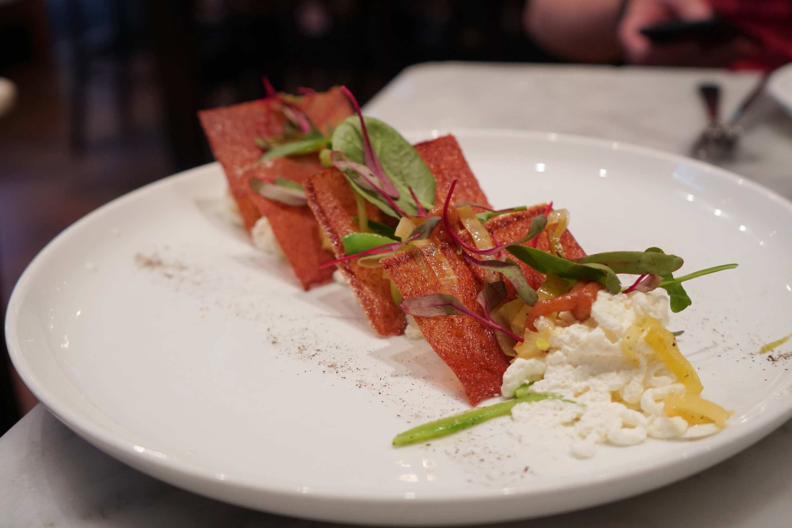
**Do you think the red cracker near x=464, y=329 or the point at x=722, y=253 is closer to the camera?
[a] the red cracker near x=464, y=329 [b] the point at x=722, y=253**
[a] the red cracker near x=464, y=329

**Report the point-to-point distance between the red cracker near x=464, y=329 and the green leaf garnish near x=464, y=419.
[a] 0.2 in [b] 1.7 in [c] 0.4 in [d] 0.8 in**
[b] 1.7 in

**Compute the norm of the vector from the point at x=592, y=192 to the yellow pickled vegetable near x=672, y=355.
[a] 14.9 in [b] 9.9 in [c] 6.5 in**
[c] 6.5 in

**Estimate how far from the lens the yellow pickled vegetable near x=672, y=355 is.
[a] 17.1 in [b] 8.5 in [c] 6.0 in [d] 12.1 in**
[d] 12.1 in

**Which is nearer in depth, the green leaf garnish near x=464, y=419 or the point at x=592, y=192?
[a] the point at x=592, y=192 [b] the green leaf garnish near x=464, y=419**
[b] the green leaf garnish near x=464, y=419

